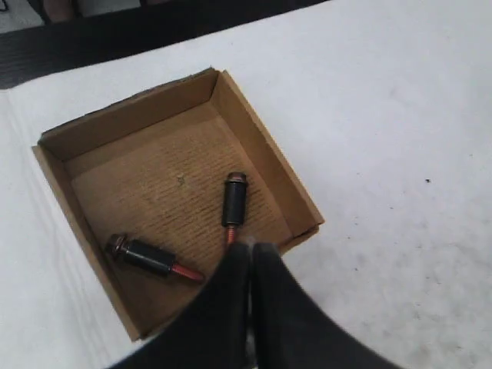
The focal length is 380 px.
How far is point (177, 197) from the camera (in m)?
0.31
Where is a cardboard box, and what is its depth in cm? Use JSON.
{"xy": [139, 167], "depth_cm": 30.8}
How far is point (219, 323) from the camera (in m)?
0.07
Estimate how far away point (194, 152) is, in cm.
32.2
